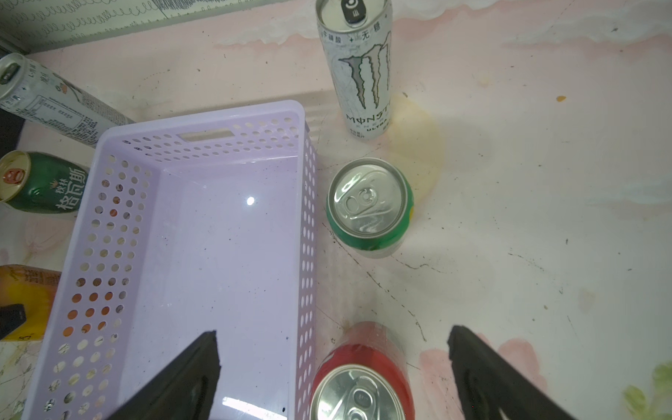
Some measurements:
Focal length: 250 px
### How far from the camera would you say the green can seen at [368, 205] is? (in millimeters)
172

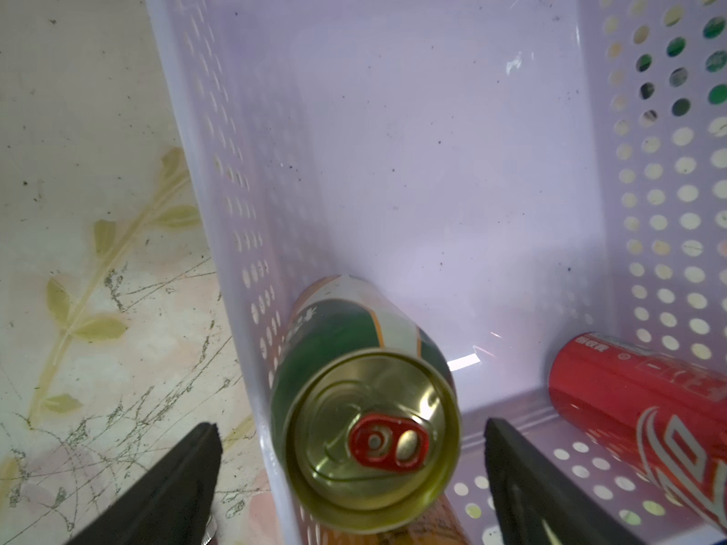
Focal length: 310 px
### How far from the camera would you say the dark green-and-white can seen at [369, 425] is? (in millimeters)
91

